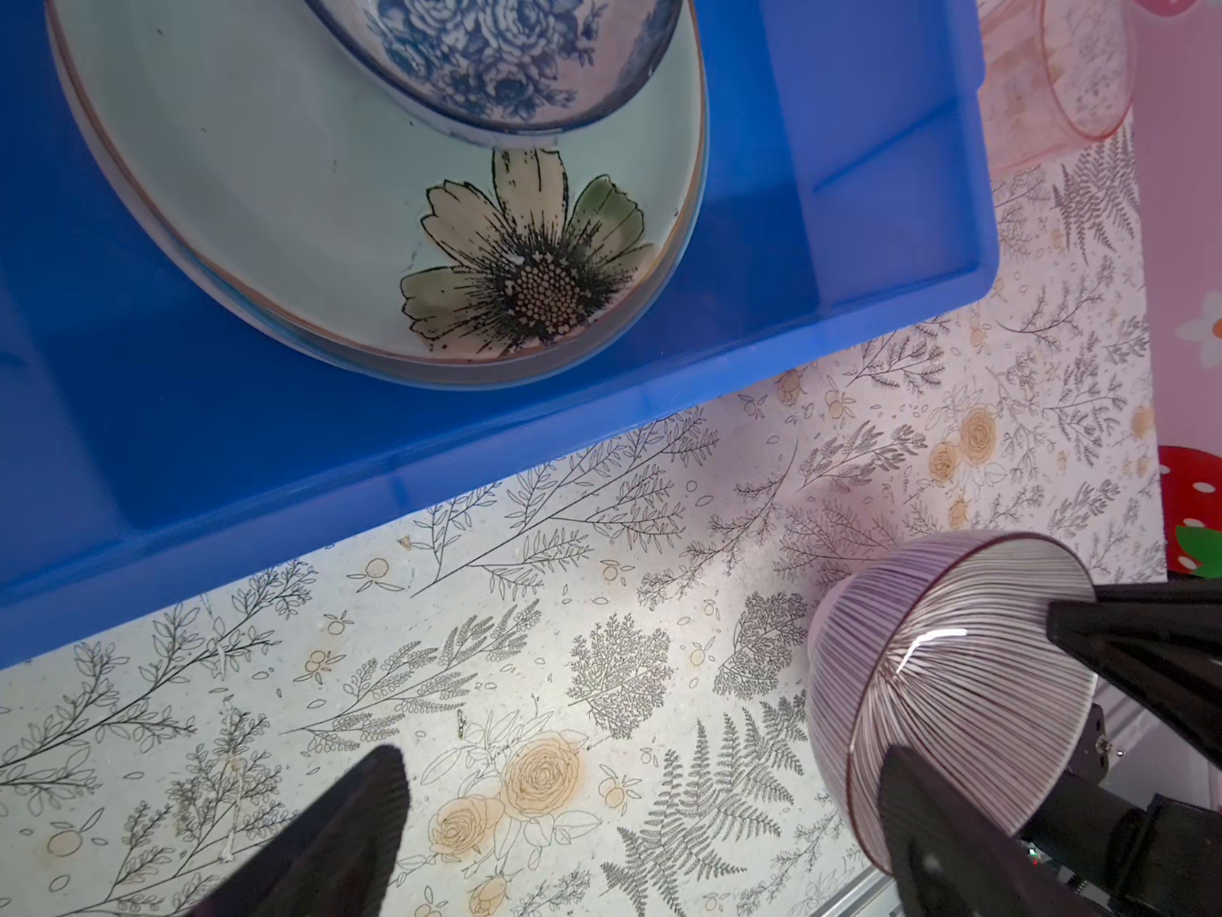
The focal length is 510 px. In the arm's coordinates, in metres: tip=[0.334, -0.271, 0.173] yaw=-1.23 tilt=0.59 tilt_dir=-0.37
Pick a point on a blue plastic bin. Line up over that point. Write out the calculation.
Blue plastic bin: at (156, 453)
Spot straight below the gripper: (502, 585)
Error right in the image ≈ -0.122 m
Error up in the image ≈ 0.059 m
Image right, in the arm's axes = (cos(yaw), sin(yaw)) = (cos(-1.23), sin(-1.23)) = (0.334, -0.942)
Image up, in the arm's axes = (-sin(yaw), cos(yaw)) = (0.942, 0.334)
Move = error right * image right + error up * image up = -0.122 * (0.334, -0.942) + 0.059 * (0.942, 0.334) = (0.015, 0.135) m
New position = tip + move = (0.334, -0.271) + (0.015, 0.135) = (0.349, -0.136) m
Distance to move = sqrt(0.015^2 + 0.135^2) = 0.136 m
Lined up before the move (within 0.02 m)? 0.136 >= 0.02, so no
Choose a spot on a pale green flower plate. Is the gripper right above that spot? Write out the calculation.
Pale green flower plate: at (431, 259)
Spot straight below the gripper: (502, 585)
Error right in the image ≈ -0.030 m
Error up in the image ≈ 0.124 m
Image right, in the arm's axes = (cos(yaw), sin(yaw)) = (cos(-1.23), sin(-1.23)) = (0.334, -0.942)
Image up, in the arm's axes = (-sin(yaw), cos(yaw)) = (0.942, 0.334)
Move = error right * image right + error up * image up = -0.030 * (0.334, -0.942) + 0.124 * (0.942, 0.334) = (0.107, 0.070) m
New position = tip + move = (0.334, -0.271) + (0.107, 0.070) = (0.441, -0.201) m
Distance to move = sqrt(0.107^2 + 0.070^2) = 0.128 m
Lined up (within 0.02 m)? 0.128 >= 0.02, so no
